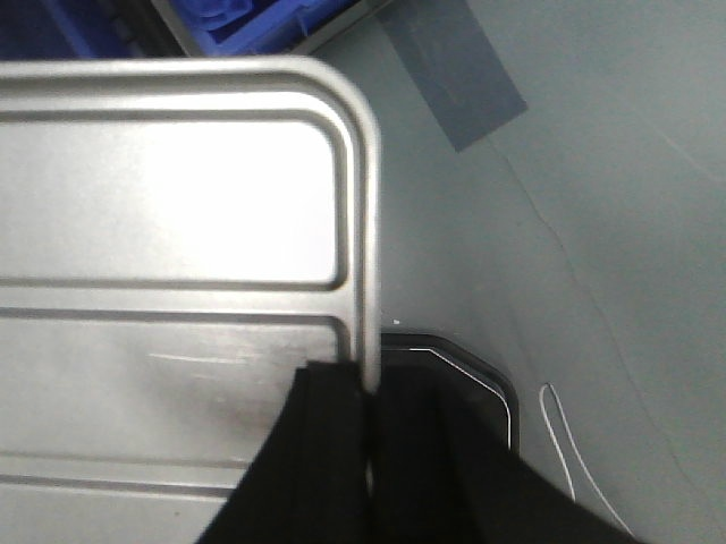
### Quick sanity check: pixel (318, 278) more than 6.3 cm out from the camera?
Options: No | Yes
Yes

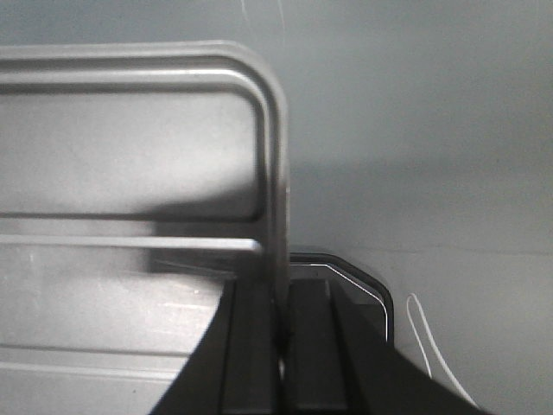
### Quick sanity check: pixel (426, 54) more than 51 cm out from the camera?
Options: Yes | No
Yes

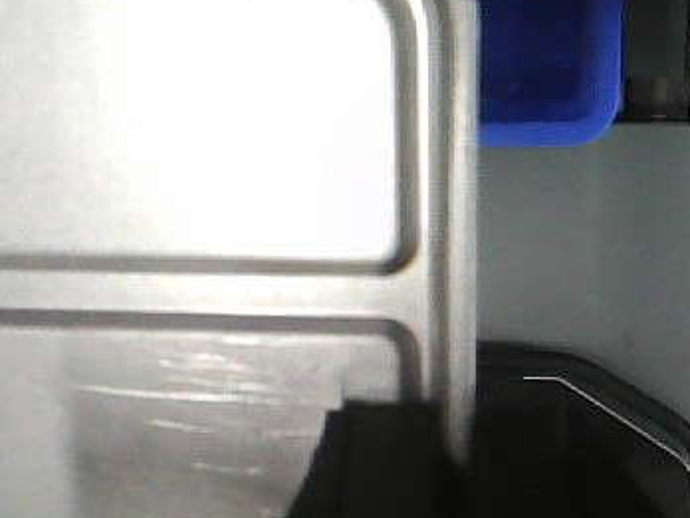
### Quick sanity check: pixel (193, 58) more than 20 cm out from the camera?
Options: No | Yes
No

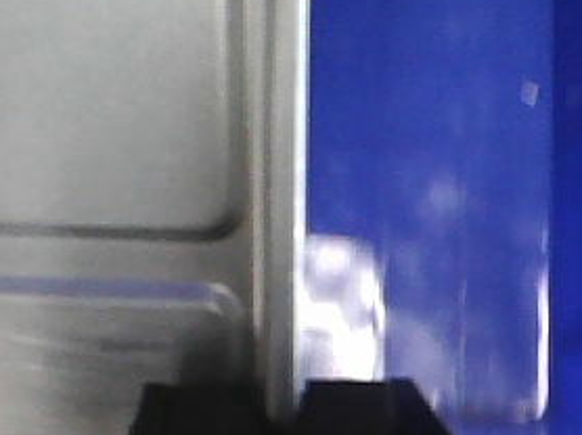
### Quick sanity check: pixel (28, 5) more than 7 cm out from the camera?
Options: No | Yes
Yes

